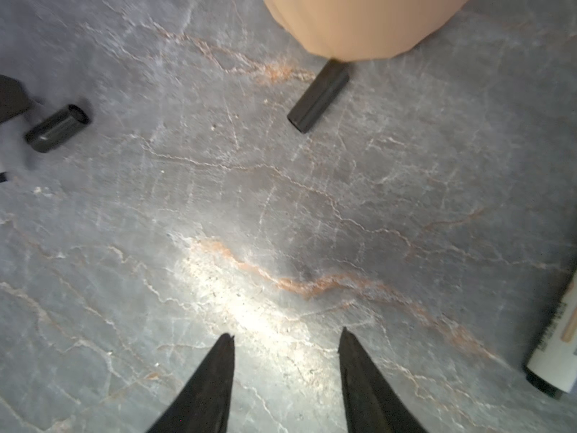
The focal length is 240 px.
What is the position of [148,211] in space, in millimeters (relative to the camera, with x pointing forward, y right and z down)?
(149, -86, -3)

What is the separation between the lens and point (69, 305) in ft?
0.53

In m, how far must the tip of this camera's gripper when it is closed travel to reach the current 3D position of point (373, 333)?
0.06

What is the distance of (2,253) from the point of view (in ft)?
0.55

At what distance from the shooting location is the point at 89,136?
0.499 ft

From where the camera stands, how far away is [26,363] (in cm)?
16.9

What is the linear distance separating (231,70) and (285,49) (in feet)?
0.11

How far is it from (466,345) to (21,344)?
27.9cm

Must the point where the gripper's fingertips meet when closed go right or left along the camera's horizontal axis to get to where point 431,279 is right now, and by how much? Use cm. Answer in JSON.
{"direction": "right", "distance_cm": 7.6}

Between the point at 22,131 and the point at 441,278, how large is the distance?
27.3 cm

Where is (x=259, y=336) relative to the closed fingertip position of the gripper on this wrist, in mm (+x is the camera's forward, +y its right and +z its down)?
(47, -15, 18)

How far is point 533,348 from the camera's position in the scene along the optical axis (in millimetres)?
123

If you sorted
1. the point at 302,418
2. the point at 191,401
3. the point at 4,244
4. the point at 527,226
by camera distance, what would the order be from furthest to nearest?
the point at 4,244
the point at 302,418
the point at 527,226
the point at 191,401

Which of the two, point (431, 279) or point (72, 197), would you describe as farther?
point (72, 197)

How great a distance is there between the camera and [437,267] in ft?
0.42

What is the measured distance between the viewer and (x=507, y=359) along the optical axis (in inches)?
4.92

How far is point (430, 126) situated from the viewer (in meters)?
0.12

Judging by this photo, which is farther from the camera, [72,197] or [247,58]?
[72,197]

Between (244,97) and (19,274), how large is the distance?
19.1 centimetres

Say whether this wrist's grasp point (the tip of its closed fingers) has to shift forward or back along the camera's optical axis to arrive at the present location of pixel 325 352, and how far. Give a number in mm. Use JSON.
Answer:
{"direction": "forward", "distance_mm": 42}

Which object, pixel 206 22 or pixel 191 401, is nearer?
pixel 191 401

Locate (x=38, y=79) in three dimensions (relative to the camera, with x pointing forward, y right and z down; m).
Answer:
(0.155, -0.165, -0.085)

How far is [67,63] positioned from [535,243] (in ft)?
0.93

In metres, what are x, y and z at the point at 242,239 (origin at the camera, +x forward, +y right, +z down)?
(0.141, -0.026, 0.012)

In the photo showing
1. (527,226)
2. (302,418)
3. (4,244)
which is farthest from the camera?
(4,244)

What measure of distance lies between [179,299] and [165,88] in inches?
4.72

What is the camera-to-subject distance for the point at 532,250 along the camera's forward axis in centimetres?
12.0
